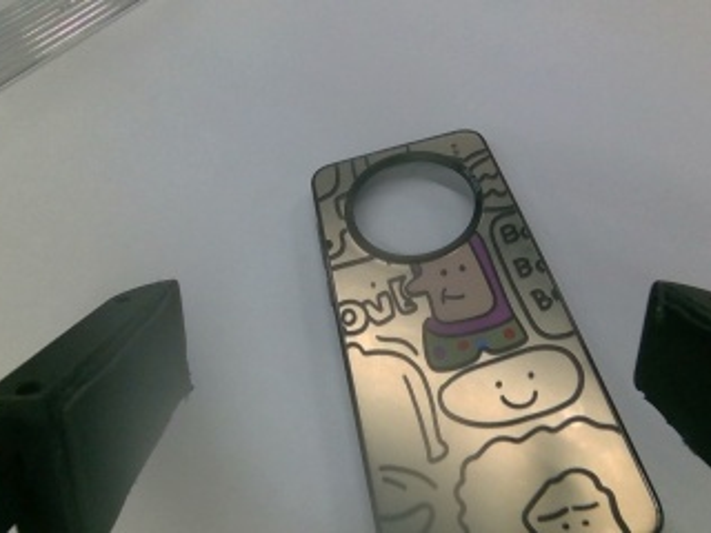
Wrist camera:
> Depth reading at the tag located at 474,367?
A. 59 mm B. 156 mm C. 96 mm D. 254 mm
B
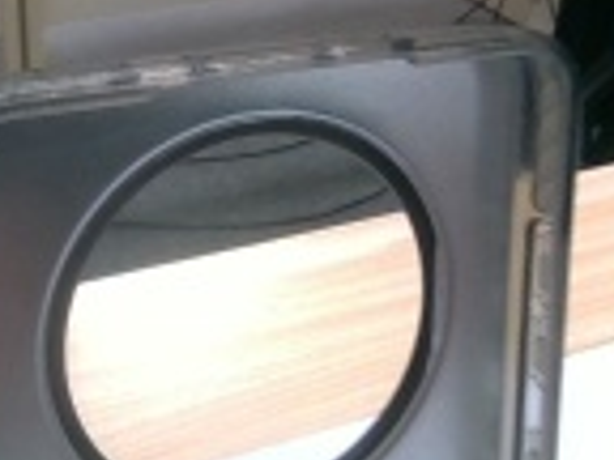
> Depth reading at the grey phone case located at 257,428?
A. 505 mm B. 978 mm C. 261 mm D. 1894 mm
C
